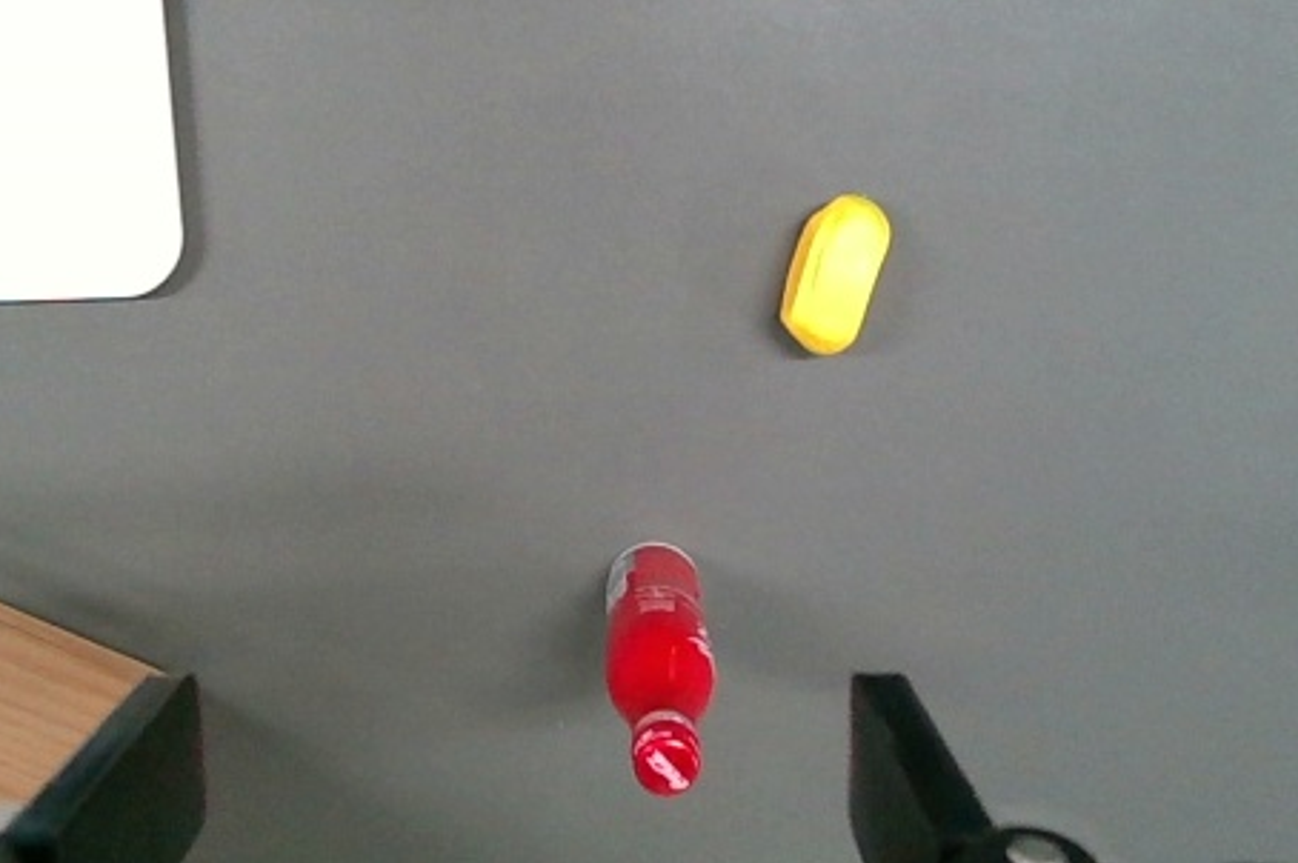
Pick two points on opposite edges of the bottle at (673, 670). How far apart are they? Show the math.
True span ≈ 4.7 cm
Edge pixels: (607, 670), (713, 670)
Span in pixels = 713 - 607 = 106 px
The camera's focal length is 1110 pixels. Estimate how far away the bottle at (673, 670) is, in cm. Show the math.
Depth = focal length × true span / span in pixels = 1110 × 4.7 / 106 = 49.2 cm
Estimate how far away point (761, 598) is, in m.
0.625
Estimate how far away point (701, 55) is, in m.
0.581
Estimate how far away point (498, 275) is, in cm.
59.8
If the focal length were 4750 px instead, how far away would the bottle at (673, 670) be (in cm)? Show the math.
Depth = focal length × true span / span in pixels = 4750 × 4.7 / 106 = 210.6 cm
